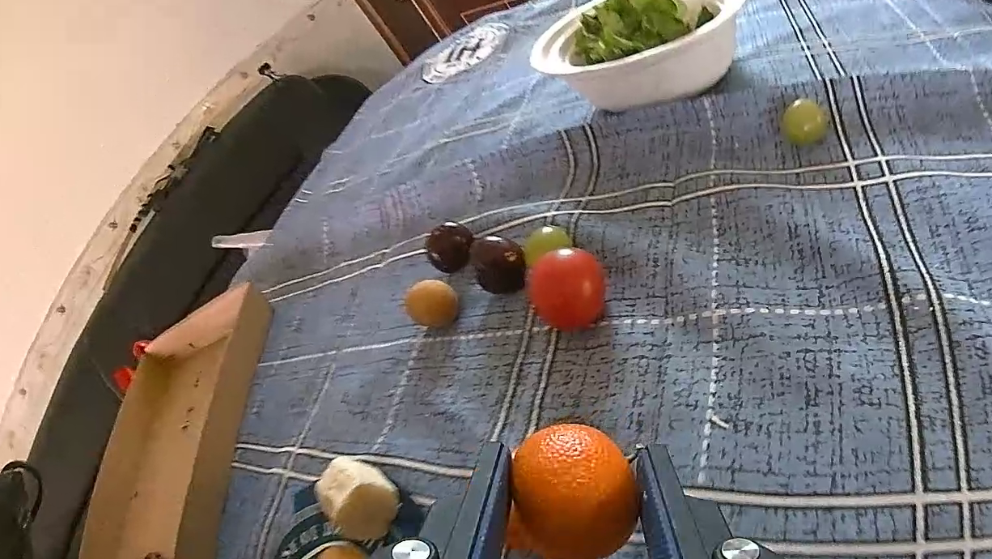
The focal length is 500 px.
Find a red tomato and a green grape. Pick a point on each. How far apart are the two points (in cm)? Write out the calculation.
Red tomato: at (568, 281), depth: about 19.9 cm
Green grape: at (802, 121), depth: about 21.0 cm
Gap across the image: about 14.1 cm
Depth gap = 21.0 - 19.9 = 1.1 cm
Total distance = sqrt(gap across the image^2 + depth gap^2) = sqrt(14.1^2 + 1.1^2) = 14.1 cm
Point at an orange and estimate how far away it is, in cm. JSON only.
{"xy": [573, 482], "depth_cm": 10.7}
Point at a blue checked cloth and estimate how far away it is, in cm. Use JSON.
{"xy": [919, 339], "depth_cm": 14.0}
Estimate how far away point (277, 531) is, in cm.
22.4
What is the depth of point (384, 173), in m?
0.436
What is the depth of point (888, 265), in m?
0.160
